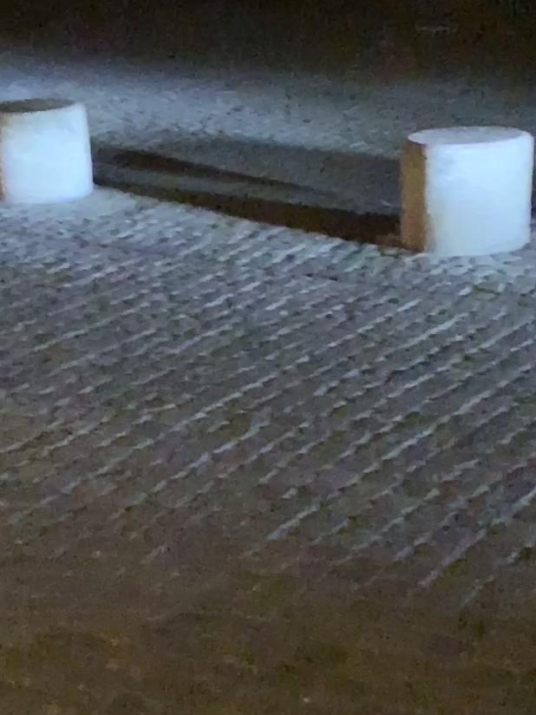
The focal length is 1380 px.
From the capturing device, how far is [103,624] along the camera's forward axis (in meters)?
2.78

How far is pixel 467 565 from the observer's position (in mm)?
2969

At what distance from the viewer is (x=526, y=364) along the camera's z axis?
423 cm

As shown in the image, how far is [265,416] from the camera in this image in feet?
12.6

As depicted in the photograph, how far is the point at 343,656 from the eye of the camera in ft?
8.68

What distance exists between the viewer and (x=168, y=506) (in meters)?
3.29

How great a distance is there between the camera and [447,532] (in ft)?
10.2

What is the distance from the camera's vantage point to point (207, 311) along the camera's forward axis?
15.8 ft
